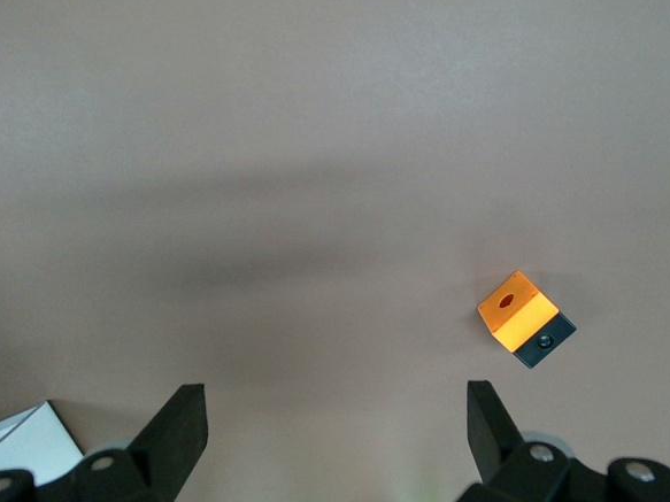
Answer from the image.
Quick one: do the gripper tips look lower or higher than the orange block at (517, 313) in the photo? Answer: lower
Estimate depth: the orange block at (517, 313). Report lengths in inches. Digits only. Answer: 19.3
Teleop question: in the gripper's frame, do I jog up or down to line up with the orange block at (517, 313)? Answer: down
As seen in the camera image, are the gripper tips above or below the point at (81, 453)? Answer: above
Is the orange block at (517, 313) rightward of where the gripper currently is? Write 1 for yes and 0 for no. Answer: 1
